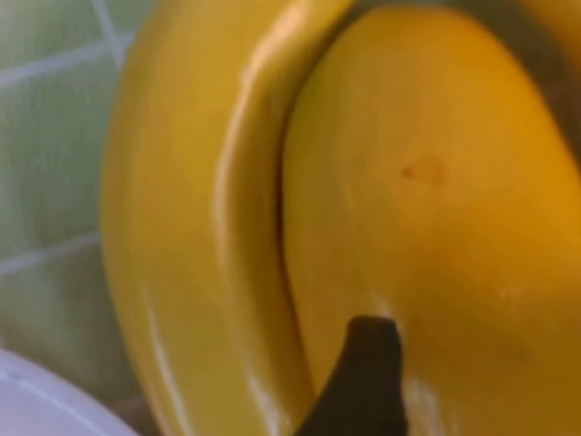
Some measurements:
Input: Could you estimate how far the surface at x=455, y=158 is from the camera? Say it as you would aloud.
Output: Fourteen centimetres
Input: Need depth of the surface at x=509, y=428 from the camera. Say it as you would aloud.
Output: Thirteen centimetres
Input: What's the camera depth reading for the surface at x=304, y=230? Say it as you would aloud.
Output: Fifteen centimetres
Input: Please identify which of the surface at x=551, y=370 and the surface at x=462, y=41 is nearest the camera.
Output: The surface at x=551, y=370
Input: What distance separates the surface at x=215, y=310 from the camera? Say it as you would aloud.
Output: Sixteen centimetres
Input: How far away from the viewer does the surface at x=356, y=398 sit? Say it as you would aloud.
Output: Nine centimetres
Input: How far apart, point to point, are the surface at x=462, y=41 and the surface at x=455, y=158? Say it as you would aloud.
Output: Three centimetres
